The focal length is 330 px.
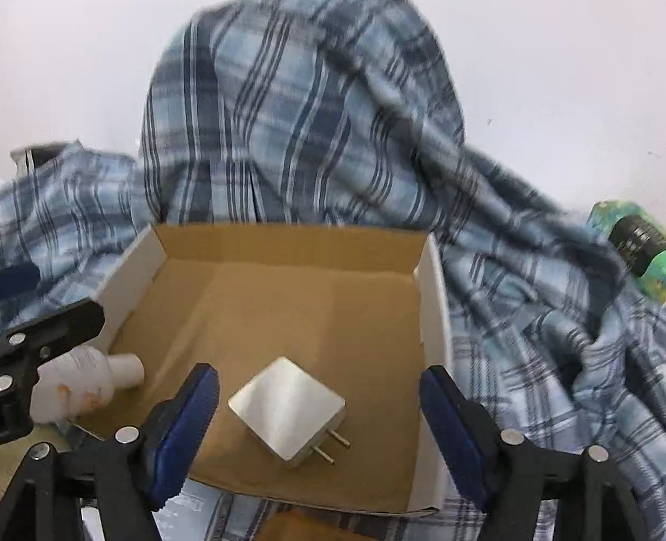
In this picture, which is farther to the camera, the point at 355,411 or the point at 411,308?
the point at 411,308

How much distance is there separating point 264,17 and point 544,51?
28.1 centimetres

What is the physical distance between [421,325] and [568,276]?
11.5 centimetres

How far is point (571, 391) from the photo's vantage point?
0.164 meters

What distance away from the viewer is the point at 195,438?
3.05 inches

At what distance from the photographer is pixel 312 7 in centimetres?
15.8

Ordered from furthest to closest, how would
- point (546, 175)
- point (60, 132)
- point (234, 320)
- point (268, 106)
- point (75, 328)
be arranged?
1. point (60, 132)
2. point (546, 175)
3. point (234, 320)
4. point (268, 106)
5. point (75, 328)

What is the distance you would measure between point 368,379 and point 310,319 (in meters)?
0.062

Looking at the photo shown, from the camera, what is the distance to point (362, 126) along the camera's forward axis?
0.673 feet

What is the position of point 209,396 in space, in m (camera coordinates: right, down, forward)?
(-0.038, 0.039, 0.093)

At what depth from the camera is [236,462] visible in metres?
0.158

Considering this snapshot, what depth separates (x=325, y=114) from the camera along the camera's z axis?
195 mm

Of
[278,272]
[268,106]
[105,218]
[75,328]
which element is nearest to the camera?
[75,328]

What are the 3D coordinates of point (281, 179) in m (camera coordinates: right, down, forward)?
(-0.036, -0.063, 0.223)

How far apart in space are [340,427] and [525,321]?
141mm

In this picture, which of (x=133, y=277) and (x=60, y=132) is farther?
(x=60, y=132)

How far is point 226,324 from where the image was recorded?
0.232 m

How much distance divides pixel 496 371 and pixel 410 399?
0.195ft

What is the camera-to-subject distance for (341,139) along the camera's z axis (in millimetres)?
201

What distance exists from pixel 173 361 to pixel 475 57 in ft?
1.272

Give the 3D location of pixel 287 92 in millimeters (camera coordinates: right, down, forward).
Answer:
(-28, -115, 190)

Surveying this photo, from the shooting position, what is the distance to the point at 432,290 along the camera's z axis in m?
0.203

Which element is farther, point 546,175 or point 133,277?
point 546,175
